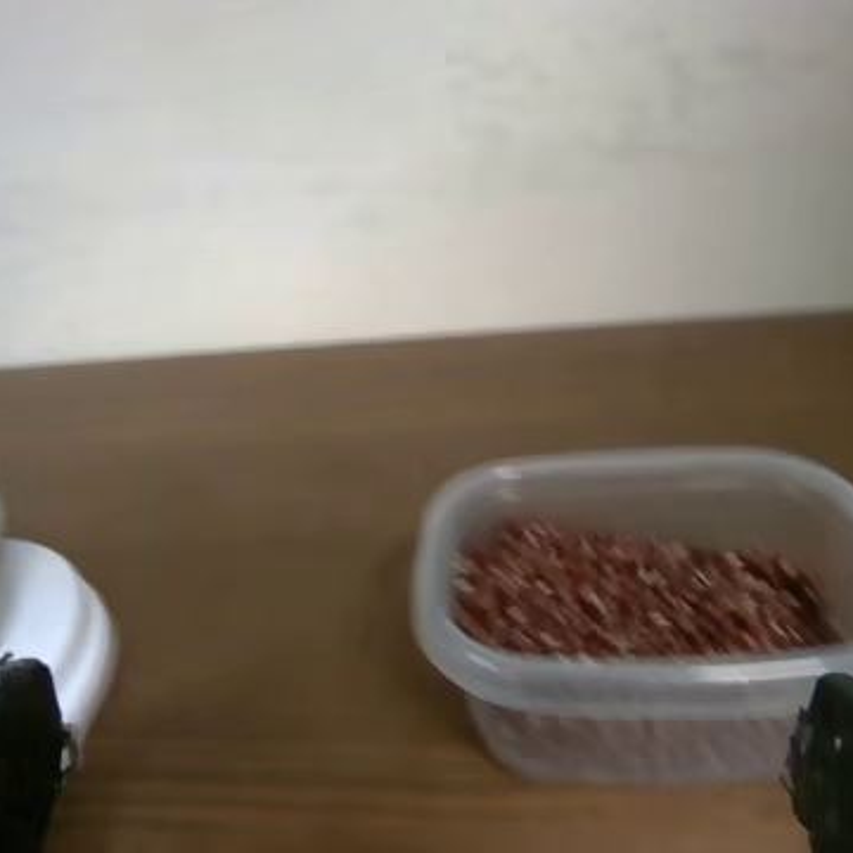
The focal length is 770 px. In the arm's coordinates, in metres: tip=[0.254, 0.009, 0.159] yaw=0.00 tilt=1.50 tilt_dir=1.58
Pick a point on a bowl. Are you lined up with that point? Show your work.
Bowl: at (605, 721)
Spot straight below the gripper: below the image
Offset right in the image ≈ 0.037 m
Offset up in the image ≈ 0.099 m
Image right, in the arm's axes = (cos(yaw), sin(yaw)) = (cos(0.00), sin(0.00)) = (1.000, 0.000)
Image up, in the arm's axes = (-sin(yaw), cos(yaw)) = (0.000, 1.000)
Move = offset right × image right + offset up × image up = 0.037 × (1.000, 0.000) + 0.099 × (0.000, 1.000) = (0.037, 0.099) m
New position = tip + move = (0.254, 0.009) + (0.037, 0.099) = (0.291, 0.108) m
Distance to move = √(0.037² + 0.099²) = 0.106 m
Lined up (within 0.02 m)? 0.106 ≥ 0.02, so no
